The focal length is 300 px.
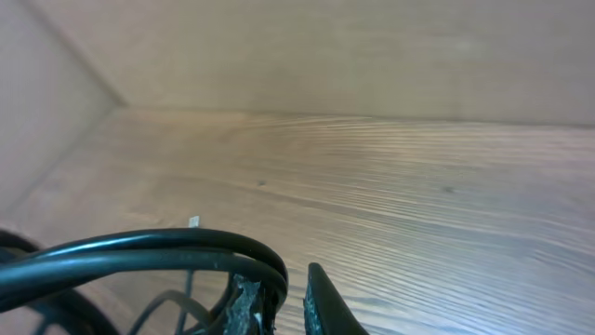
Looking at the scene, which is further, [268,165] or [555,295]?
[268,165]

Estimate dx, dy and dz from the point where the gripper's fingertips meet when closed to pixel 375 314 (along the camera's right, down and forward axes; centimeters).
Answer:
(7.9, 11.1, 20.1)

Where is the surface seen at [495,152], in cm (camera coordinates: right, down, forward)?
(23.8, -1.7, 35.7)

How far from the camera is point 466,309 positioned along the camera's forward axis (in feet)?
0.888

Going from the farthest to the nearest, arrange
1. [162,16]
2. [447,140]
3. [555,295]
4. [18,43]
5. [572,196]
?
[18,43] → [162,16] → [447,140] → [572,196] → [555,295]

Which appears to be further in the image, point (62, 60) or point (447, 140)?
point (62, 60)

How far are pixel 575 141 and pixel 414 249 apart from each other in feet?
0.711

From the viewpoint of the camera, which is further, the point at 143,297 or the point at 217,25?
the point at 217,25

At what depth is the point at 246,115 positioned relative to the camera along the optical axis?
23.32 inches

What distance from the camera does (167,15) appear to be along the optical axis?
49.2 cm

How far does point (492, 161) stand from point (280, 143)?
300 mm

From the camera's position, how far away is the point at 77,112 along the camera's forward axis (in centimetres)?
78.8

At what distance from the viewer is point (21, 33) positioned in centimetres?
67.6

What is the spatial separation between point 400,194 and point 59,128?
2.758ft

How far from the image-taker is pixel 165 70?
0.618 m

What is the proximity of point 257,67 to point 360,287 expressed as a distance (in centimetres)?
36.4

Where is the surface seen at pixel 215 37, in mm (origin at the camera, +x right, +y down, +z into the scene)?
(-129, -207, 485)

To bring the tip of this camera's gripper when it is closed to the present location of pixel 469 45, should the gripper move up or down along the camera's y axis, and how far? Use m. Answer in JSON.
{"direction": "up", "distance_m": 0.167}

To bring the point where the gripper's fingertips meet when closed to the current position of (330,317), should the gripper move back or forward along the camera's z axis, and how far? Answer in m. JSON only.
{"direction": "back", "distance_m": 0.035}

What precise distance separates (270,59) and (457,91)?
27.0 cm

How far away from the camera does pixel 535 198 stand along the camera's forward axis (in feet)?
1.013

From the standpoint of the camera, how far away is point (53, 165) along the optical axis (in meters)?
0.763

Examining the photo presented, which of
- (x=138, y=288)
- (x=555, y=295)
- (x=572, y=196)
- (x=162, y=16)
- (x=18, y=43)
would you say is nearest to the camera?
(x=555, y=295)

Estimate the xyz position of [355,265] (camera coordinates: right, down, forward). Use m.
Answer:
(0.067, 0.110, 0.332)

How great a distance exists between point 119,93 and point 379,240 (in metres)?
0.783

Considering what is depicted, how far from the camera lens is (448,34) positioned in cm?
32.8

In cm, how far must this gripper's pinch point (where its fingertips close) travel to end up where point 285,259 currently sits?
28.4
